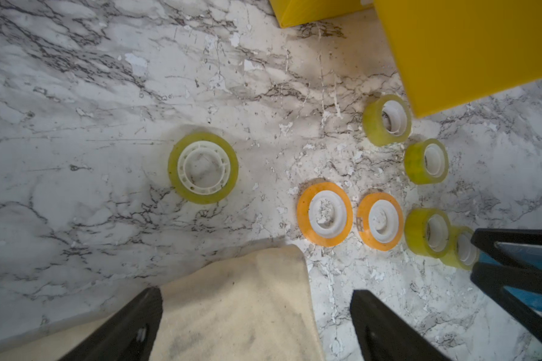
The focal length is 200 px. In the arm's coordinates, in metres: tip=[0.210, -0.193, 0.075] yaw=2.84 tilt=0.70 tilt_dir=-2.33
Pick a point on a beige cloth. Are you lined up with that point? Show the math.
Beige cloth: pixel (238, 310)
Spot straight below the gripper: (229, 270)
Gap right in the picture: about 0.008 m
Gap up in the picture: about -0.029 m
Picture right, in the arm's axes = (cos(yaw), sin(yaw)) = (cos(2.84), sin(2.84)) = (-0.955, 0.297)
Picture up, in the arm's axes = (-sin(yaw), cos(yaw)) = (-0.297, -0.955)
Move = gap right * picture right + gap up * picture up = 0.008 * (-0.955, 0.297) + (-0.029) * (-0.297, -0.955) = (0.001, 0.030) m
Goal = tip + move = (0.210, -0.193) + (0.001, 0.030) = (0.211, -0.163) m
Length of the move = sqrt(0.001^2 + 0.030^2) = 0.030 m
Lined up (within 0.02 m)? 0.030 >= 0.02, so no
